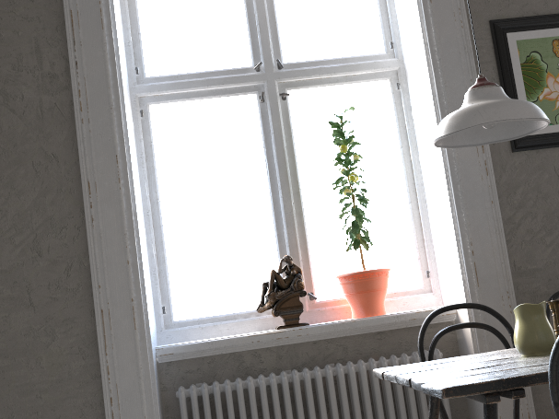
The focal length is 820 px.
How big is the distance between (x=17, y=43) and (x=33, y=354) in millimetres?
1314

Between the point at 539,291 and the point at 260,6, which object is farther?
the point at 260,6

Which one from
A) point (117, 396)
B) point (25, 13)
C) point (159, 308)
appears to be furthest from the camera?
point (159, 308)

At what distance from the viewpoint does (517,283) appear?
3534mm

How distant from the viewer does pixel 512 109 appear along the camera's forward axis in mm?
2479

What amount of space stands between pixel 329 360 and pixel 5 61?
1908 millimetres

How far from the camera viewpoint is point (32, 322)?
132 inches

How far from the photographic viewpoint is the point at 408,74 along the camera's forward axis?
3.96 metres

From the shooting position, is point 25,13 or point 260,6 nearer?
point 25,13

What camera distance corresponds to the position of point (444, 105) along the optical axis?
359 cm

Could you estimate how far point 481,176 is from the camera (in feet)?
11.7

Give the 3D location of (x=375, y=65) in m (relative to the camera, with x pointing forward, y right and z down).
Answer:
(4.00, 0.47, -0.71)

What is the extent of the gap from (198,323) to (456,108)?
1.53 m

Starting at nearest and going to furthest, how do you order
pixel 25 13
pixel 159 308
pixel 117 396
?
pixel 117 396 < pixel 25 13 < pixel 159 308

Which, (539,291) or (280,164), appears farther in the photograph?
(280,164)

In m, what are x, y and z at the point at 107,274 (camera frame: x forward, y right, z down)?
(3.38, -0.71, 0.27)

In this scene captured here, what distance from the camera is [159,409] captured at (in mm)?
3381

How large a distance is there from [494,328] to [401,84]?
1.35m

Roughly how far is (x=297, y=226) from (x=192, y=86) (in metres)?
0.85

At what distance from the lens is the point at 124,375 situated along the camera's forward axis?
333 cm

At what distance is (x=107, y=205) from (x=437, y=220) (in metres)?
1.50

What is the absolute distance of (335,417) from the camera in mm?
3503

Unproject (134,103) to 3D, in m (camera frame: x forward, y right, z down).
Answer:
(3.89, -0.69, -0.50)
